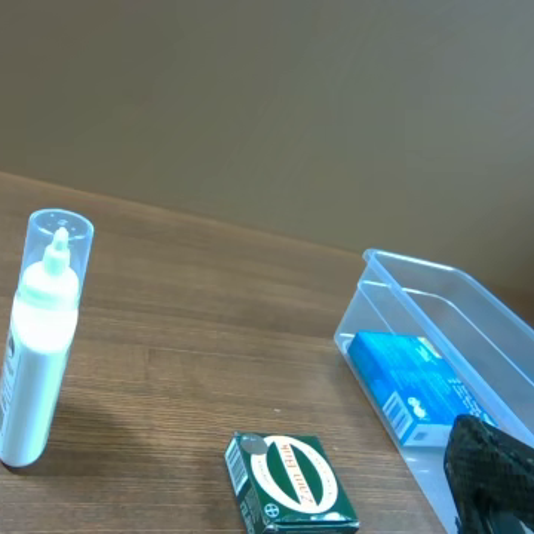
Input: Which way must the bottle move to reach the green box @ (x=284, y=481), left or right?
Output: right
Input: In the picture, does the path from the bottle to the green box @ (x=284, y=481) go down or up?
Output: down
Input: is the claw on the right of the container @ (x=396, y=294)? Reply YES or NO.
Output: NO
Input: Take the green box @ (x=284, y=481) as the reference point: in the frame, is the container @ (x=396, y=294) up or down from it?
Output: up
Input: If the container @ (x=396, y=294) were pushed to the bottle, would it move closer to the viewer or farther from the viewer?
Output: closer
